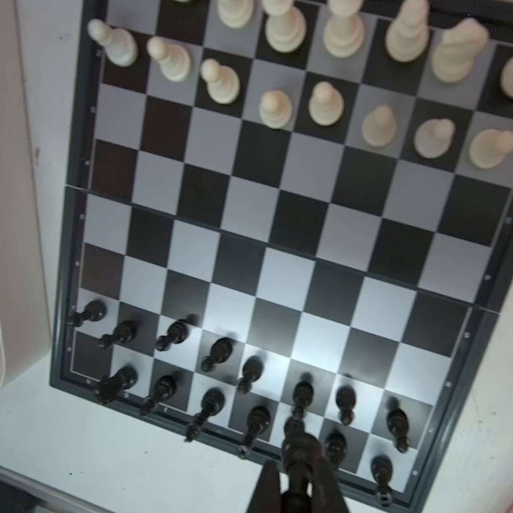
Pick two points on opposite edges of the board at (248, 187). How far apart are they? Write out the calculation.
True size ≈ 24.6 cm
Endpoints: (72, 131), (512, 272)
Apparent size = √((512 − 72)² + (272 − 131)²) = 462 px
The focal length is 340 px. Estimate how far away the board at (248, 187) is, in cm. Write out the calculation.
Distance from the camera = focal length × true size ÷ apparent size = 340 × 24.6 ÷ 462 = 18.1 cm
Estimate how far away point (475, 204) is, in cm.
16.6
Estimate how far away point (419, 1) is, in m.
0.128
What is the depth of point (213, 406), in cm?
20.1
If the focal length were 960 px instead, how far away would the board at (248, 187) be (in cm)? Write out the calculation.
Distance from the camera = focal length × true size ÷ apparent size = 960 × 24.6 ÷ 462 = 51.1 cm
